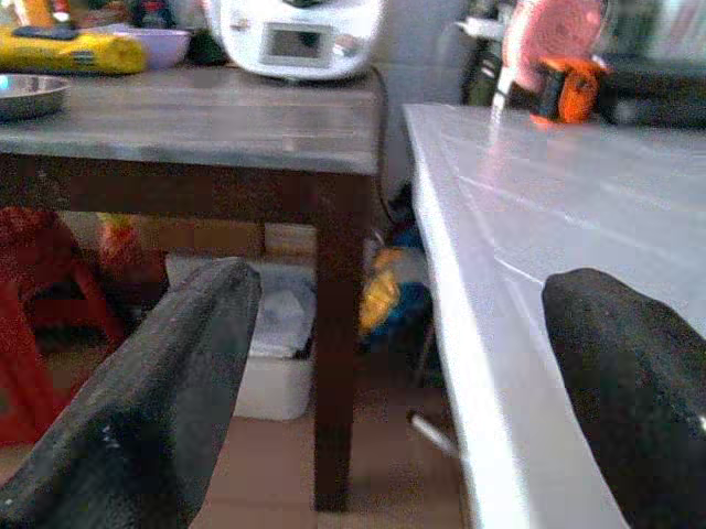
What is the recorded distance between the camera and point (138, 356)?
0.212 ft

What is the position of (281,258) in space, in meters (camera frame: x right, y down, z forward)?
(-0.176, 0.000, 1.101)

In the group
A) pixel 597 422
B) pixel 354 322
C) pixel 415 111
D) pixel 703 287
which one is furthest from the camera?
pixel 415 111

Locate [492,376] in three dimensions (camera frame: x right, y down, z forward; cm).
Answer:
(6.1, 5.2, 19.7)

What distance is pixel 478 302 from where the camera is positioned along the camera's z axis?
24.5 cm

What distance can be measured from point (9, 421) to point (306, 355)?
598 mm

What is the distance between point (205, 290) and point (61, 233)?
0.98 metres

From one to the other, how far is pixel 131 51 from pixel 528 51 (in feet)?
2.21

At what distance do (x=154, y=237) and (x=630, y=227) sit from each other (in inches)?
39.71

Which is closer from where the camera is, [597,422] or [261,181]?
[597,422]

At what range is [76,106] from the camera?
586 millimetres

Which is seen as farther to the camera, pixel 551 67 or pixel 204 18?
pixel 204 18

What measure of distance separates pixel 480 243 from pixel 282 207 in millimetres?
267

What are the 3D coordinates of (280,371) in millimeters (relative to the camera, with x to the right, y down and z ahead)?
(-154, 241, 947)

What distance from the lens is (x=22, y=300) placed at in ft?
2.63

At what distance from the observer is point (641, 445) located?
2.70 inches

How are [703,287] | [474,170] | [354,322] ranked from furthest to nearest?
1. [354,322]
2. [474,170]
3. [703,287]

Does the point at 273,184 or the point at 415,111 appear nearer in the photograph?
the point at 273,184

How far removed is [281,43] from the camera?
30.83 inches

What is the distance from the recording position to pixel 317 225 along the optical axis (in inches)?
20.65

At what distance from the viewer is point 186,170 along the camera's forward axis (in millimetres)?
483

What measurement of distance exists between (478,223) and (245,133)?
0.30m

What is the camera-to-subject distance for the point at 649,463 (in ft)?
0.22
